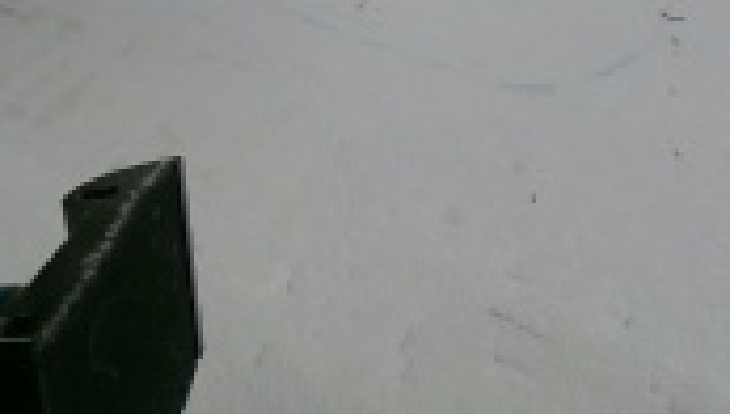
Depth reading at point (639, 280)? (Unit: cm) ~18.3 cm
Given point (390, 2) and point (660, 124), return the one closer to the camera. Point (660, 124)
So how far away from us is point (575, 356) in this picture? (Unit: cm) ~17.1 cm
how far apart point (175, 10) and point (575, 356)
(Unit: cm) ~15.2 cm
